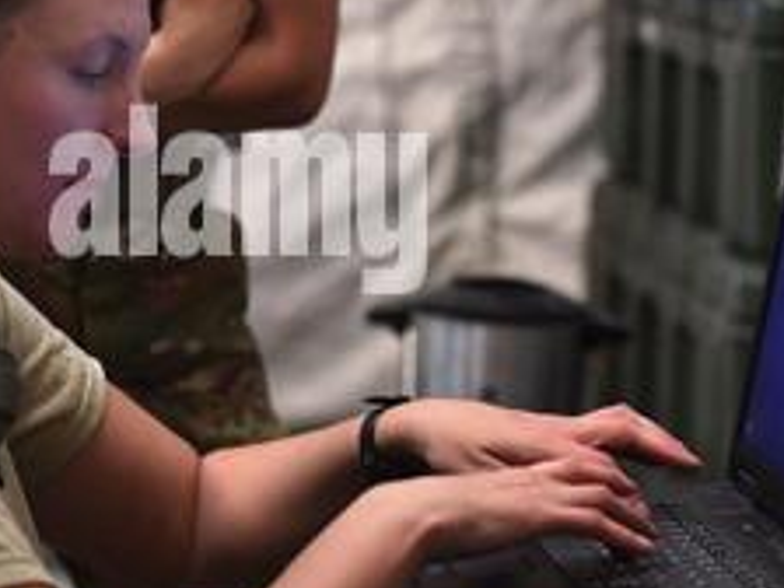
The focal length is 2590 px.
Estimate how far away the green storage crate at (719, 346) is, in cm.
348.6
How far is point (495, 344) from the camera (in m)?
3.564
